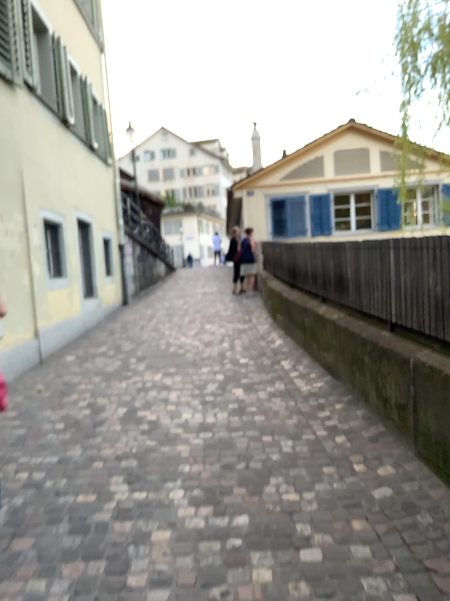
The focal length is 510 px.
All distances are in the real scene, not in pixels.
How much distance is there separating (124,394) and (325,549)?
8.56ft

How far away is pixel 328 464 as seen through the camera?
306 cm

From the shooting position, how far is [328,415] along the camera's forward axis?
3830mm

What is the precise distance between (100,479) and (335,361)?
8.37 feet

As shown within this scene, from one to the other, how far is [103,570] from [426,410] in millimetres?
1930

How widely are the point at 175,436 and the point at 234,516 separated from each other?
1077 mm

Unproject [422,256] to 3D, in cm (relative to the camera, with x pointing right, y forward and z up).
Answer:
(119, 306, 23)

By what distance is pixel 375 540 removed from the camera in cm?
232

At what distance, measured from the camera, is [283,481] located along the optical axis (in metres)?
2.88

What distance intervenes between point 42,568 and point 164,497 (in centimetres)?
72

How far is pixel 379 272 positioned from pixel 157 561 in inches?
97.7

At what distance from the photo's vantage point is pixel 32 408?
13.6ft

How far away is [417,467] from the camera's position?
9.56ft

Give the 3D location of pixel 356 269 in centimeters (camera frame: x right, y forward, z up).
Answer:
(111, 426, 20)

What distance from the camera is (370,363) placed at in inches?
149

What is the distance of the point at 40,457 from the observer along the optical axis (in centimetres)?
325

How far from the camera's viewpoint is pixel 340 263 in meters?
4.73

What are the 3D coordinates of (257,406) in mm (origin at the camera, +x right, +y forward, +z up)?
(274, 4113, -907)
